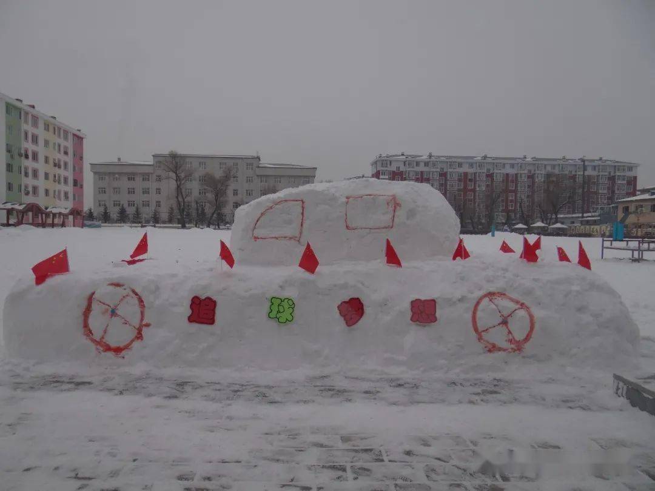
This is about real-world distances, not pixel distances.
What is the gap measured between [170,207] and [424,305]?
224ft

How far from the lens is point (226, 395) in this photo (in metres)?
4.24

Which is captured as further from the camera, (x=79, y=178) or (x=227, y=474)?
(x=79, y=178)

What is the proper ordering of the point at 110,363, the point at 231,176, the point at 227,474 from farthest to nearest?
the point at 231,176 → the point at 110,363 → the point at 227,474

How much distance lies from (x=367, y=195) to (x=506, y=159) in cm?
8126

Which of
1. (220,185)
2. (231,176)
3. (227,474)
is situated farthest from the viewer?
(231,176)

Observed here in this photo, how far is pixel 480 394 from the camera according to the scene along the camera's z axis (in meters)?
4.30

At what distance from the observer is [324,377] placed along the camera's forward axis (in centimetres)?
472

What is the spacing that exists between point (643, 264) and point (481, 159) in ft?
220

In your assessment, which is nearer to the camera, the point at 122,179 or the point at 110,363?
the point at 110,363

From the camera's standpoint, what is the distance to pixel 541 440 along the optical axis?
341 cm

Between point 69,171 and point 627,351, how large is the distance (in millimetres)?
66650

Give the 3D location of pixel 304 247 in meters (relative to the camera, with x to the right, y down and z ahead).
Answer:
(-0.36, 0.02, 5.97)

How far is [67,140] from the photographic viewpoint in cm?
5491

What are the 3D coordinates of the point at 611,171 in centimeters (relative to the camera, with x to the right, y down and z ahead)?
(5848, -1520, 7881)

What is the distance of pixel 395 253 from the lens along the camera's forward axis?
18.4 feet

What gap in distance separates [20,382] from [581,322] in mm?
7053

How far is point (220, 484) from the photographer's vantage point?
281cm

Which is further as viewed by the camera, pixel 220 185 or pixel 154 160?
pixel 154 160

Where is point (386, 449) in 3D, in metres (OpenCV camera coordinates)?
(0.51, 1.75, 3.27)

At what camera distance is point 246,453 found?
3186 mm

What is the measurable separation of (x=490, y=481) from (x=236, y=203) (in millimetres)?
72820

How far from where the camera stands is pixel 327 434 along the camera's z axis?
3494mm
